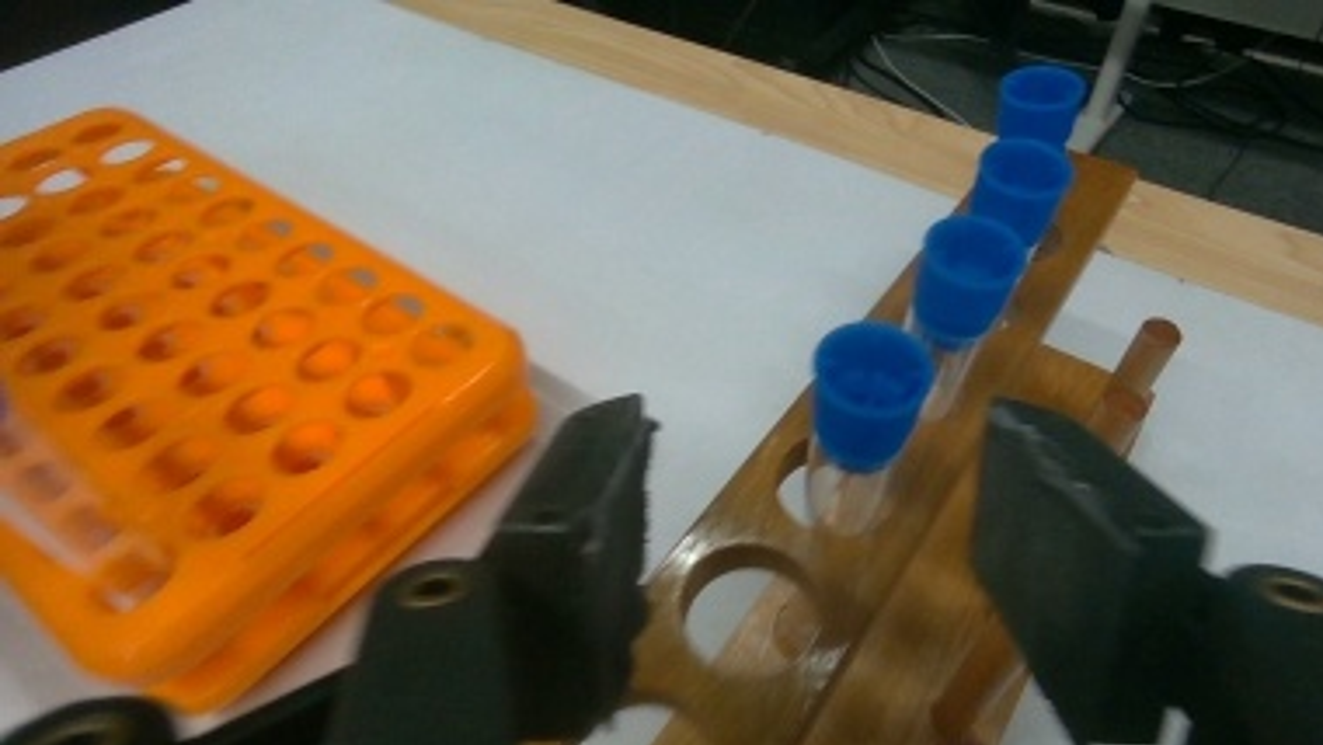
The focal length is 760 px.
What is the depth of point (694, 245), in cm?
32.0
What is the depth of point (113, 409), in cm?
20.0
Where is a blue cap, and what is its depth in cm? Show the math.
Position in the image: (875, 367)
Opposite edges: (873, 322), (873, 471)
Apparent size = 471 - 322 = 149 px
Real size ≈ 2.1 cm
Distance = focal length * real size / apparent size = 760 * 2.1 / 149 = 10.7 cm
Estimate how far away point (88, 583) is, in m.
0.17
